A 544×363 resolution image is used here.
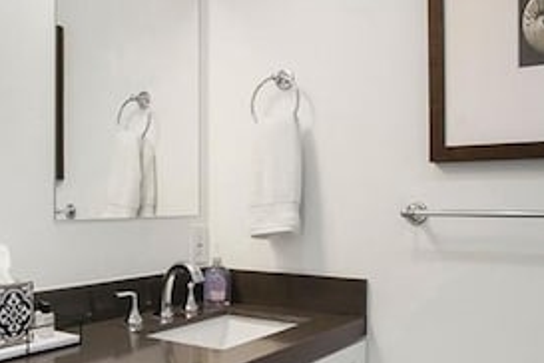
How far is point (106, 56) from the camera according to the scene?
179 cm

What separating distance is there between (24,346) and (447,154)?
1127mm

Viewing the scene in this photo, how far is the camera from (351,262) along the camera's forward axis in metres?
1.91

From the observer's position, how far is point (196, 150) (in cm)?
210

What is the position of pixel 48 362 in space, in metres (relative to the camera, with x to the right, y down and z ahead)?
(-0.45, 0.37, 1.28)

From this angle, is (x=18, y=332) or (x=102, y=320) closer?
(x=18, y=332)

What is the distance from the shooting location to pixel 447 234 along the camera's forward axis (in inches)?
70.4

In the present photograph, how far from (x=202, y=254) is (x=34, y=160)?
734mm

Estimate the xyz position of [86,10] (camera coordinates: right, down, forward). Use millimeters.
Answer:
(-500, -460, 1714)

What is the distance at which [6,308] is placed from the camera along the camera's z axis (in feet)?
4.27

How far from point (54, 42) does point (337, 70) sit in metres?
0.80

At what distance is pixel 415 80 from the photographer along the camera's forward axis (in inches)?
72.1

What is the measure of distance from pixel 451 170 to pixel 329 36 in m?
0.51

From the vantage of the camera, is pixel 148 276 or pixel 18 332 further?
pixel 148 276

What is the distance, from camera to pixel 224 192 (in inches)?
84.0

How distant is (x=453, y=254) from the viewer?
1781 mm

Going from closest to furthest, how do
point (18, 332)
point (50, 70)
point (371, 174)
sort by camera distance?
1. point (18, 332)
2. point (50, 70)
3. point (371, 174)

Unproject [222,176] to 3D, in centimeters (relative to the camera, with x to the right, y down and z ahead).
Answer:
(-17, -2, 214)

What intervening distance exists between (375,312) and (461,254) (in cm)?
28

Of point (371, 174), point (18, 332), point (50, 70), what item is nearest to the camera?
point (18, 332)

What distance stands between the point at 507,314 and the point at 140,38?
1219 millimetres

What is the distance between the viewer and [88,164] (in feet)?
5.62
